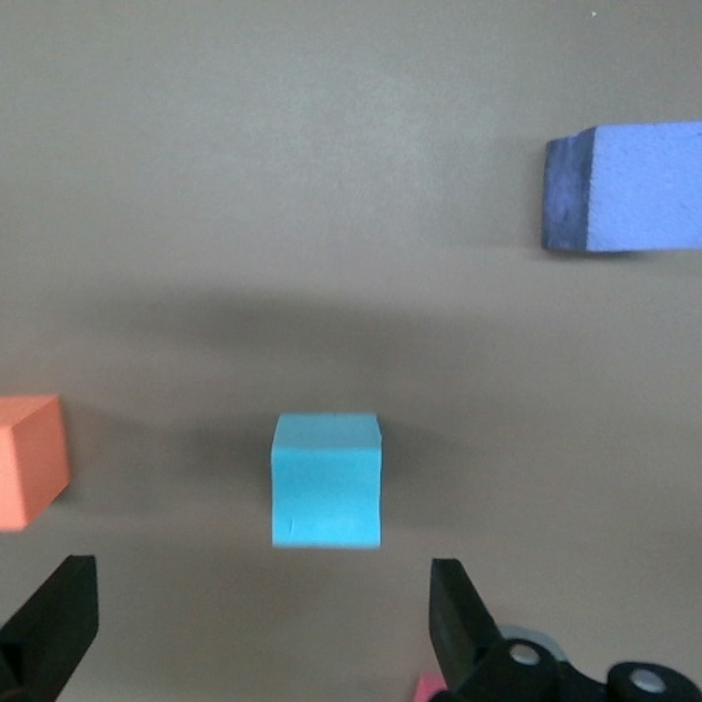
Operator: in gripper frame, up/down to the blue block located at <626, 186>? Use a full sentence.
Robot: On the wrist cam picture, the blue block located at <626, 186> is away from where the fingers aim, vertically, by 134 mm up.
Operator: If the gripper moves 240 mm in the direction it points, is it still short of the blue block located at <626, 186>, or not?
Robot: Nope.
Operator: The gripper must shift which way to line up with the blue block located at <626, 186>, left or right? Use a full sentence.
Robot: From the hand's current position, the blue block located at <626, 186> is to the right.
